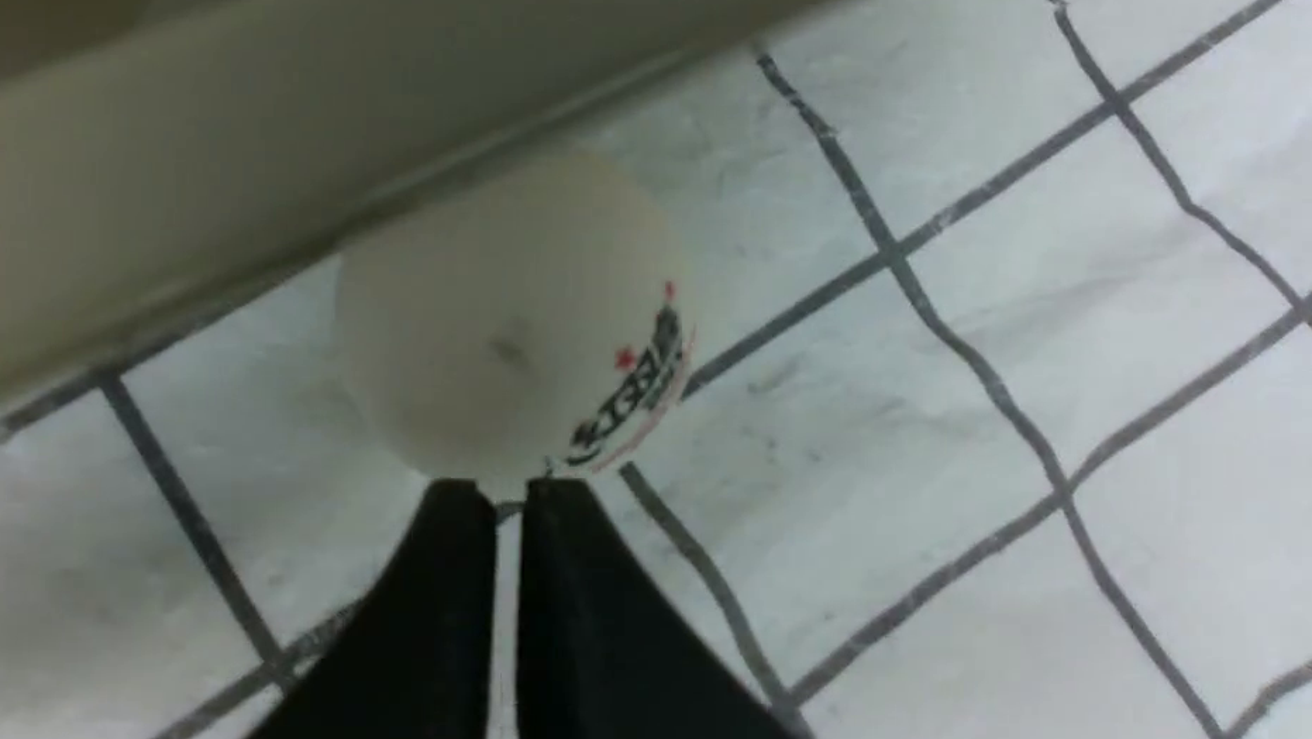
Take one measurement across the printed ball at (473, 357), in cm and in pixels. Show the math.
Real size ≈ 4.5 cm
Edges: (358, 408), (685, 265)
Size in the image = sqrt((685 - 358)^2 + (408 - 265)^2) = 357 px
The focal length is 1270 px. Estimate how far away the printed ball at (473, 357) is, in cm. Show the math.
Distance from the camera = focal length * real size / size in the image = 1270 * 4.5 / 357 = 16.0 cm
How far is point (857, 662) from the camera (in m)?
0.16
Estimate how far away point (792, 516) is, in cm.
15.9
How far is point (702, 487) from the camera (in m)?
0.16
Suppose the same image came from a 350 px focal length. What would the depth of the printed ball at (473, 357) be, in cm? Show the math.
Distance from the camera = focal length * real size / size in the image = 350 * 4.5 / 357 = 4.4 cm
